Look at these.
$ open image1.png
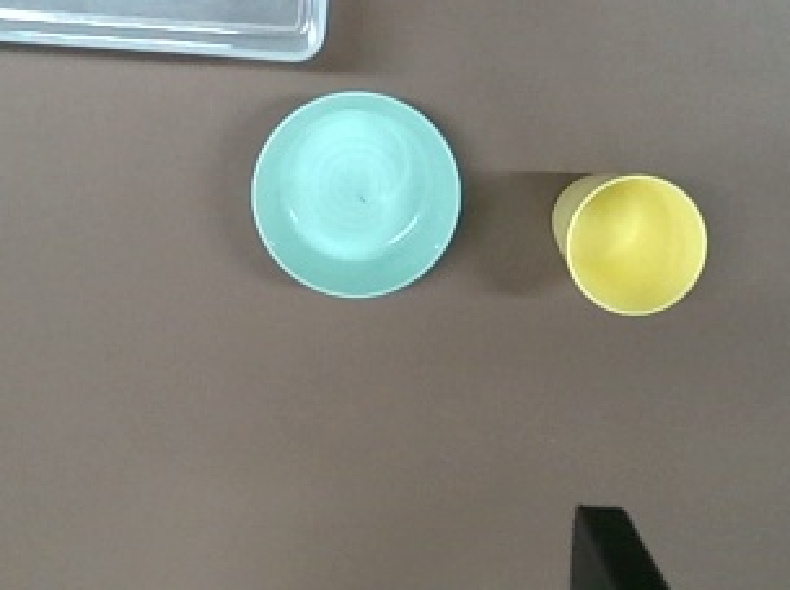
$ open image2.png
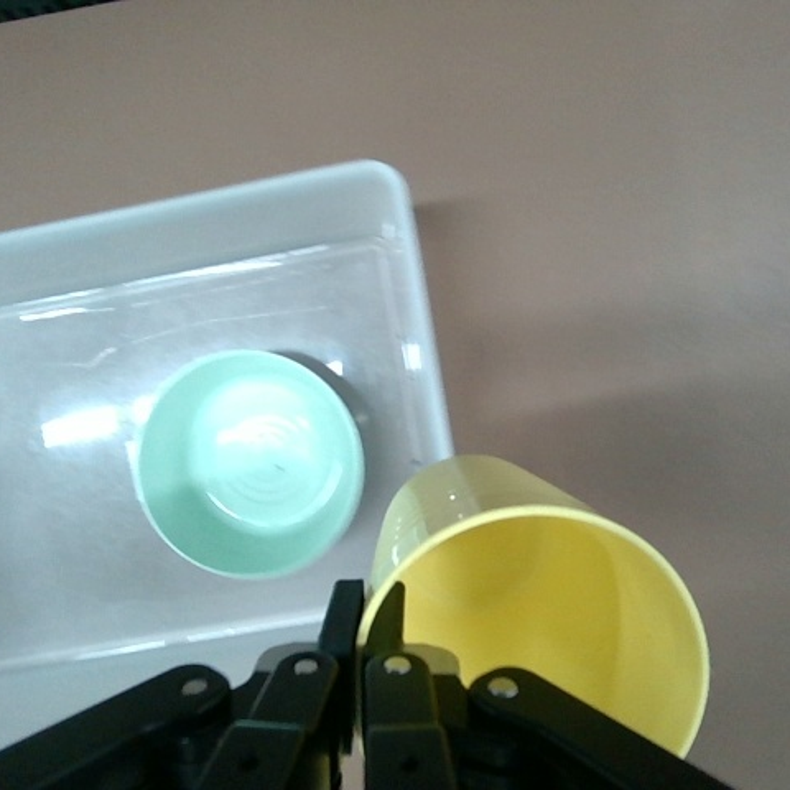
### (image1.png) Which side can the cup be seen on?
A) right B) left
A

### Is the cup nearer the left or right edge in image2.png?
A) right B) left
B

